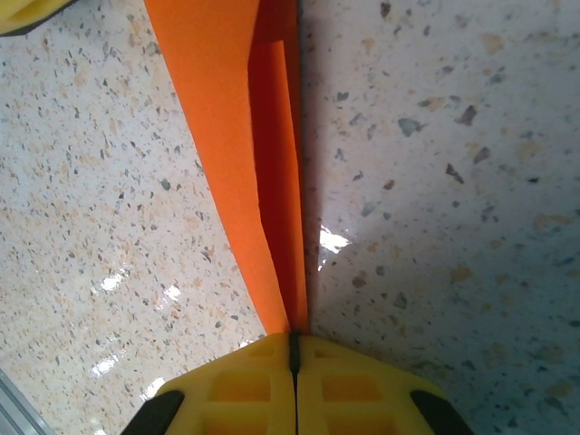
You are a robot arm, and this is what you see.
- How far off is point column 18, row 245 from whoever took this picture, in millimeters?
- I'd say 170 mm.
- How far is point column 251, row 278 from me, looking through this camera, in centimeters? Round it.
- Point column 251, row 278 sits about 9 cm away.
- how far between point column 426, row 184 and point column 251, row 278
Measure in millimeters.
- I'd say 50 mm.
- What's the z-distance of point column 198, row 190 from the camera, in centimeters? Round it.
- Its depth is about 10 cm.
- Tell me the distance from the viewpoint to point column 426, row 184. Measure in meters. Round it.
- About 0.07 m.
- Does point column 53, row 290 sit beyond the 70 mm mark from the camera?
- yes
